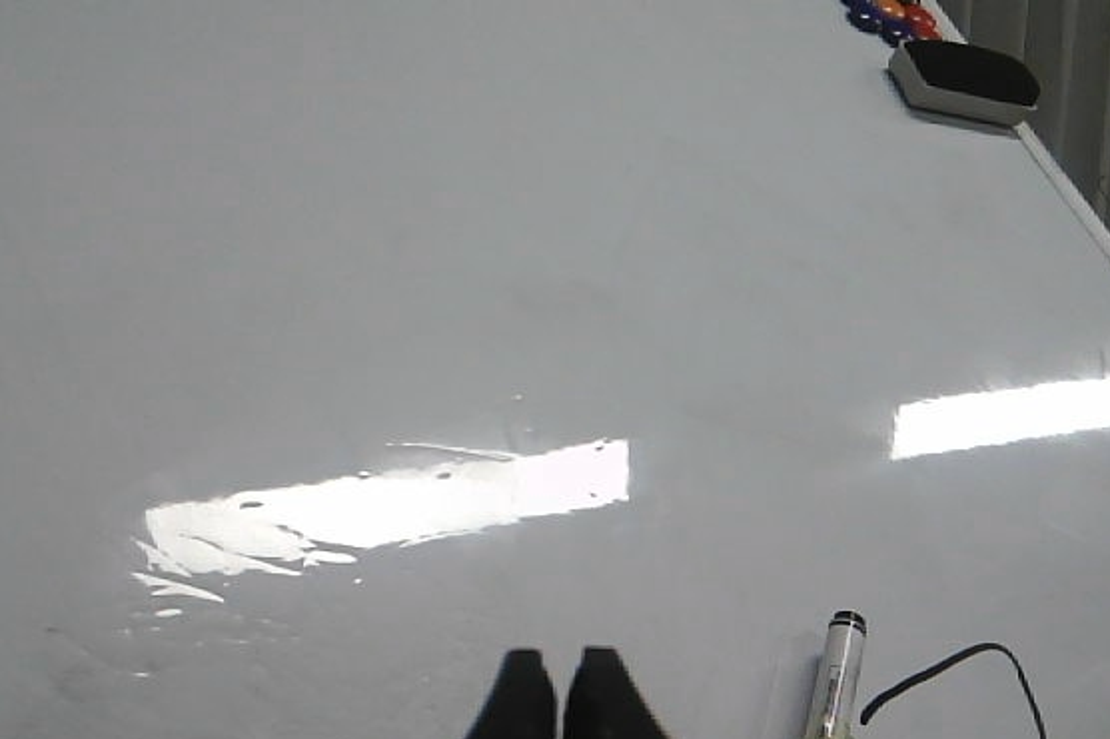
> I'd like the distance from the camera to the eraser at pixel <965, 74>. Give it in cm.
That's 71.4 centimetres.
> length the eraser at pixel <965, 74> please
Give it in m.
That's around 0.121 metres.
